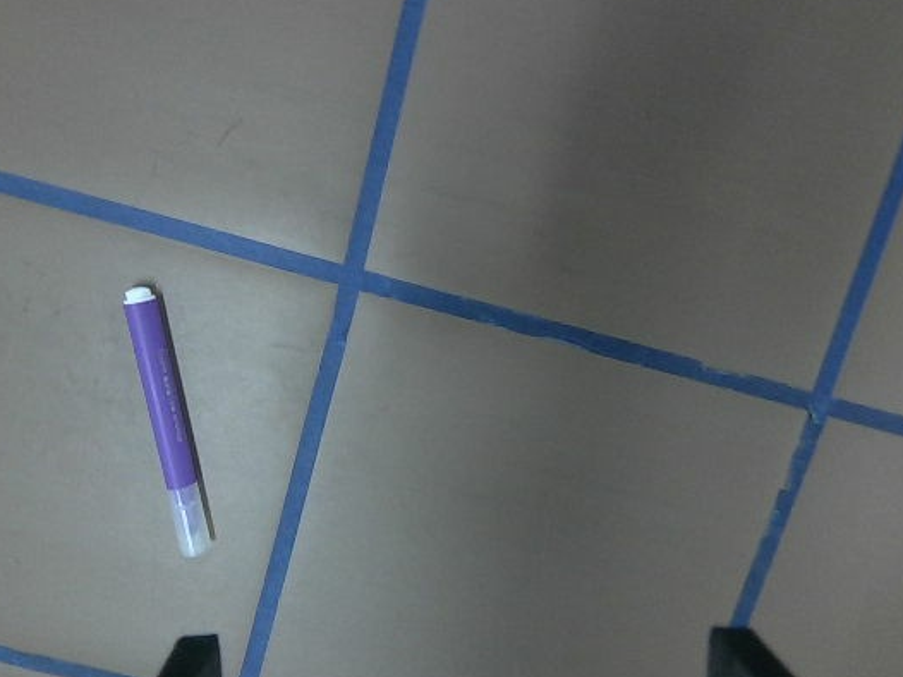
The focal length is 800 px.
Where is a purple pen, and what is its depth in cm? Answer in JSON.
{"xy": [155, 354], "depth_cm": 37.7}
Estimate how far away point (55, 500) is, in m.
0.402
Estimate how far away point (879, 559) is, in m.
0.412
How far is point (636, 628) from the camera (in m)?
0.419
